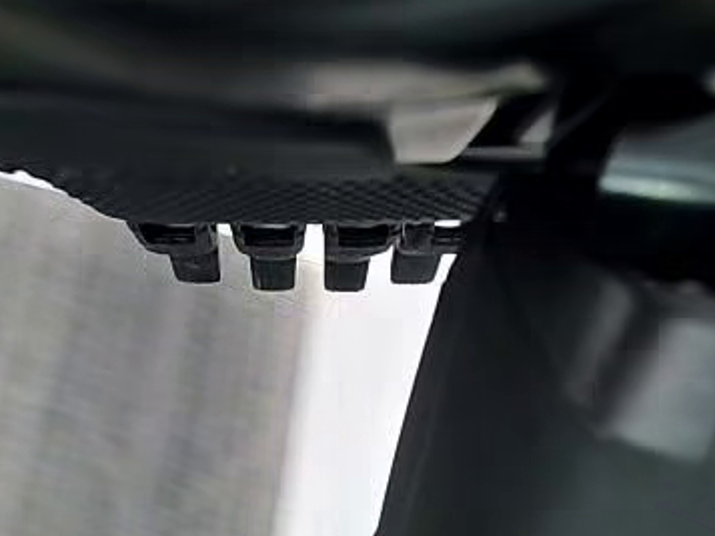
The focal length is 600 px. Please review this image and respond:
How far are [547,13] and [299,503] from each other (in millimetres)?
630

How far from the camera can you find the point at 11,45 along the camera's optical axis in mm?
50

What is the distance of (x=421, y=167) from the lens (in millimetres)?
61

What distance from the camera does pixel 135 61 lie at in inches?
2.00

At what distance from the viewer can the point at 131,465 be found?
0.565 meters

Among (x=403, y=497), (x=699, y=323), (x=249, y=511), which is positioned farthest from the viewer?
(x=249, y=511)

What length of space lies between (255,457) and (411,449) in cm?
58.9

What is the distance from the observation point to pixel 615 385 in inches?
1.82

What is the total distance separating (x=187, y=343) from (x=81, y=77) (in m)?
0.618

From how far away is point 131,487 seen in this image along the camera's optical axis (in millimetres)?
556

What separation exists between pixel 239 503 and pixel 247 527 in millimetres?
26

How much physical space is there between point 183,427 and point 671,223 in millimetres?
611

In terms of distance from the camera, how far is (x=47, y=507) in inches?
20.53

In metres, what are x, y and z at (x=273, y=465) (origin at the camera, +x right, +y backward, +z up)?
(-0.091, -0.618, -0.212)

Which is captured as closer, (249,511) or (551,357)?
(551,357)

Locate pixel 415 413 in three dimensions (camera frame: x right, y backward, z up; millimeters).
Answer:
(7, -68, -17)

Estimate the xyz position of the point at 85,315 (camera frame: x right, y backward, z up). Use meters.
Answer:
(-0.289, -0.613, -0.048)

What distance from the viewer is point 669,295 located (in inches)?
1.74

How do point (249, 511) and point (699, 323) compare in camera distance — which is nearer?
point (699, 323)

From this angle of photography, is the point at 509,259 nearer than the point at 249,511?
Yes

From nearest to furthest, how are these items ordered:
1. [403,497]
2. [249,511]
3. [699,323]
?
[699,323]
[403,497]
[249,511]

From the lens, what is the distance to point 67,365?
58.4 cm
